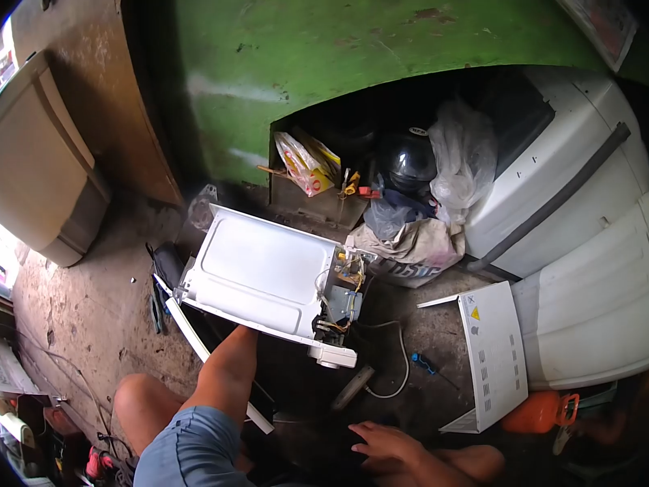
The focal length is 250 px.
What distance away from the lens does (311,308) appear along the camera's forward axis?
561mm

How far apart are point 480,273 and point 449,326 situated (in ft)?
1.015

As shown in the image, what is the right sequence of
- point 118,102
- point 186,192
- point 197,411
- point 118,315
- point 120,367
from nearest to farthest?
point 197,411, point 118,102, point 120,367, point 118,315, point 186,192

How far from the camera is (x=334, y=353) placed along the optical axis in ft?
1.645

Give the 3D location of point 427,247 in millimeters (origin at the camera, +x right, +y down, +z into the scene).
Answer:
(301, 12, 689)

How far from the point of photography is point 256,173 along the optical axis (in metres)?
0.730

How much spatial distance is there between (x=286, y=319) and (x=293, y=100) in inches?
19.09

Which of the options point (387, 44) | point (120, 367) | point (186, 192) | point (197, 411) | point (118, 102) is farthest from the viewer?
point (186, 192)

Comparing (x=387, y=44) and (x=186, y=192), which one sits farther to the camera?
(x=186, y=192)

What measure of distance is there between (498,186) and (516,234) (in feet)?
0.496

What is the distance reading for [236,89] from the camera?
18.29 inches

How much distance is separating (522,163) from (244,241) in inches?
30.24

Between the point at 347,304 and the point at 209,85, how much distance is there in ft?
2.082

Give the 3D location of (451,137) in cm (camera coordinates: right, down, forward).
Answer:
(37.3, -30.9, 61.3)

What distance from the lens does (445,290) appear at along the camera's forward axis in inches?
35.94

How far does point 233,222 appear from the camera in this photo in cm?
60.0

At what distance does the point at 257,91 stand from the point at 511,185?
2.257 feet

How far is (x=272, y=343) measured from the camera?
2.243 ft

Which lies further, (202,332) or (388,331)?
(388,331)

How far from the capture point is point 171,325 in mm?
662

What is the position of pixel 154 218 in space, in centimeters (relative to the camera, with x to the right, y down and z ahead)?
(-70.2, -10.1, 85.6)

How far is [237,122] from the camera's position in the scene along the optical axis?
0.565 meters

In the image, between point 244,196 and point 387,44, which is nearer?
point 387,44
